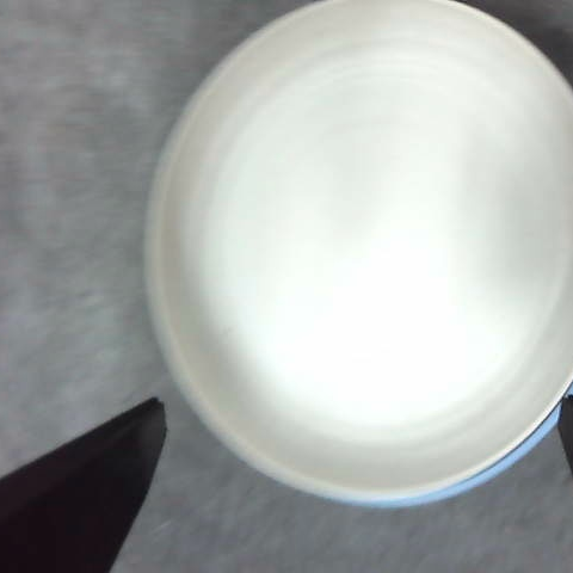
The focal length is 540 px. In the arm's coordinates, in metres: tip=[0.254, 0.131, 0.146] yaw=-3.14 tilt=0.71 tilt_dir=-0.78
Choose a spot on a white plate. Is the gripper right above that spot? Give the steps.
White plate: pixel (382, 233)
Going straight down, the gripper lands at: (502, 385)
Offset right in the picture: about -0.054 m
Offset up in the picture: about 0.066 m
Picture right, in the arm's axes = (cos(yaw), sin(yaw)) = (cos(-3.14), sin(-3.14)) = (-1.000, -0.002)
Picture up, in the arm's axes = (-sin(yaw), cos(yaw)) = (0.002, -1.000)
Move = offset right * picture right + offset up * picture up = -0.054 * (-1.000, -0.002) + 0.066 * (0.002, -1.000) = (0.054, -0.066) m
New position = tip + move = (0.254, 0.131) + (0.054, -0.066) = (0.308, 0.065) m
Distance to move = sqrt(0.054^2 + (-0.066)^2) = 0.085 m
Lined up (within 0.02 m)? 0.085 >= 0.02, so no
